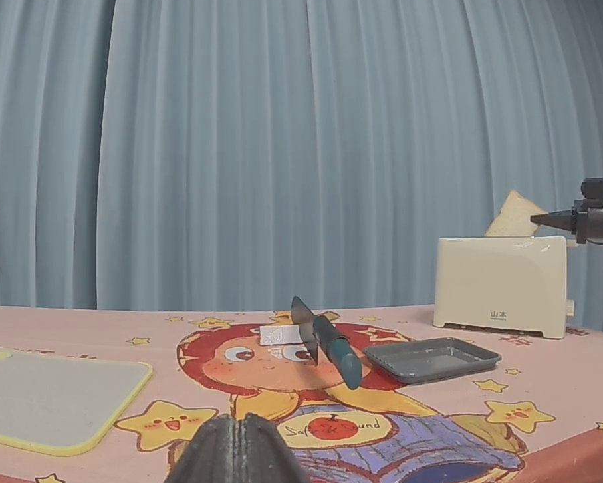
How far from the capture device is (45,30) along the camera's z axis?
1035mm

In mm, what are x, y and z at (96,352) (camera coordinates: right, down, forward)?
(-271, 152, 398)

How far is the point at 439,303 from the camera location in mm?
607

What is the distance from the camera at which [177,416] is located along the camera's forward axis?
0.869 feet

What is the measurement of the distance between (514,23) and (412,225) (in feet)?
4.029

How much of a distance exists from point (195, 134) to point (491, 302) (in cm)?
107.7

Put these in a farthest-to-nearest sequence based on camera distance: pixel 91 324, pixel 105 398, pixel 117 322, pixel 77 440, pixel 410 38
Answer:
pixel 410 38 → pixel 117 322 → pixel 91 324 → pixel 105 398 → pixel 77 440

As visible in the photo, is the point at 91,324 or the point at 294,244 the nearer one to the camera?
the point at 91,324

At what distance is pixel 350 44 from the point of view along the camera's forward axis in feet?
4.376

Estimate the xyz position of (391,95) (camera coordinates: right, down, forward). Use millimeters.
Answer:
(378, -585, 1356)

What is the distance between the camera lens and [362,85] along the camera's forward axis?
1310mm

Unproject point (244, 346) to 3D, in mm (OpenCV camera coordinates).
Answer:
(-79, 152, 481)

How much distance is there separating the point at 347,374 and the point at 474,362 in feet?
0.599

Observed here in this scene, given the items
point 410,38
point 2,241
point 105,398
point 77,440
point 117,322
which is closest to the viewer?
point 77,440

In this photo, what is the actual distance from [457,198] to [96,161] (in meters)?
1.431

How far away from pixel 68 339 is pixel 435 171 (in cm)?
139.4

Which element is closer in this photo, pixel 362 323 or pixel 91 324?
pixel 91 324

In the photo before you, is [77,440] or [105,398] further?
[105,398]

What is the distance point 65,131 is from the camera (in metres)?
1.056

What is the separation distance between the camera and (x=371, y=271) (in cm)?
130.3

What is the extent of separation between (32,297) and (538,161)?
7.338ft

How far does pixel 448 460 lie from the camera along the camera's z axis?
0.217 metres

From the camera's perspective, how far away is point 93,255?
3.574 ft
